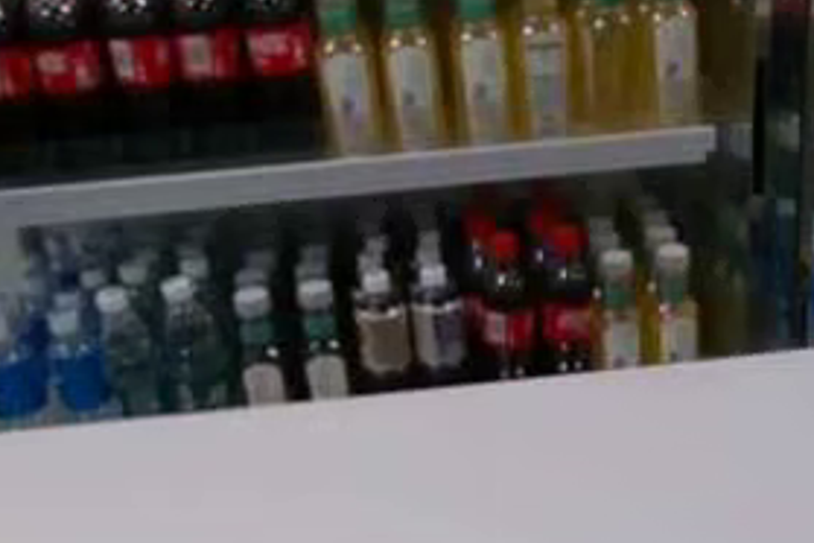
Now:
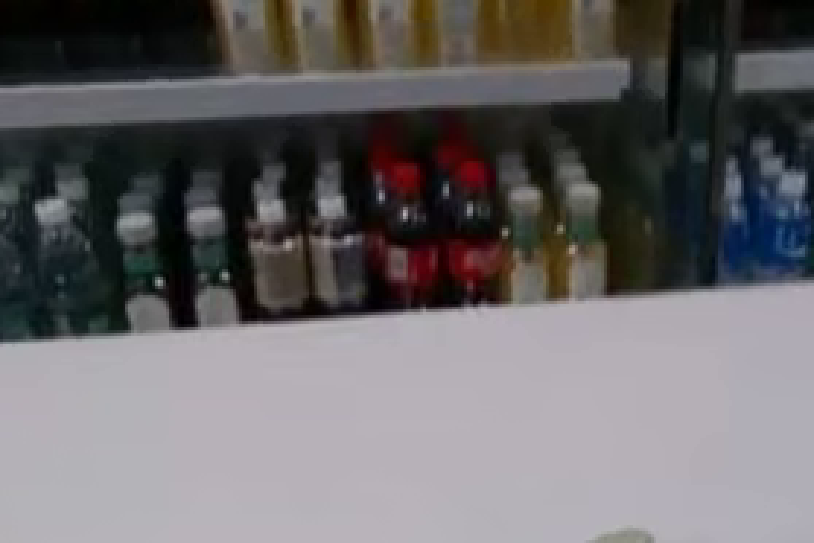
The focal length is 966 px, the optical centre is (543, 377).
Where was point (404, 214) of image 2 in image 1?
[500, 280]
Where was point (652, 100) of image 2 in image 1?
[737, 161]
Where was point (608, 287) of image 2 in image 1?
[699, 344]
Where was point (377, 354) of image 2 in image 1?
[494, 416]
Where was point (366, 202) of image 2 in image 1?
[464, 270]
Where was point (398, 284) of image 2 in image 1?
[496, 347]
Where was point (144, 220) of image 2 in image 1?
[259, 294]
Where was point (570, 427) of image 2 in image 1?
[673, 479]
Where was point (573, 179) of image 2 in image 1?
[662, 240]
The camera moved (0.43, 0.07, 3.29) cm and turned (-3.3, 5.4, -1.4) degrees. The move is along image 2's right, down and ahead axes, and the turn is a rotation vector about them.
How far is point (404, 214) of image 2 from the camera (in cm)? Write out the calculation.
Same point in image 1: (500, 280)
Lens distortion: small
Corrected for the turn = (500, 280) rotated by (3.3, -5.4, 1.4) degrees = (411, 220)
Disparity in x = 411 - 404 = 7 px, too small to triangulate
Depth by eye ~ 108.5 cm
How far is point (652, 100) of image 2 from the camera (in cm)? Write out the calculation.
Same point in image 1: (737, 161)
Lens distortion: small
Corrected for the turn = (737, 161) rotated by (3.3, -5.4, 1.4) degrees = (652, 109)
Disparity in y = 109 - 100 = 9 px, too small to triangulate
Depth by eye ~ 101.7 cm
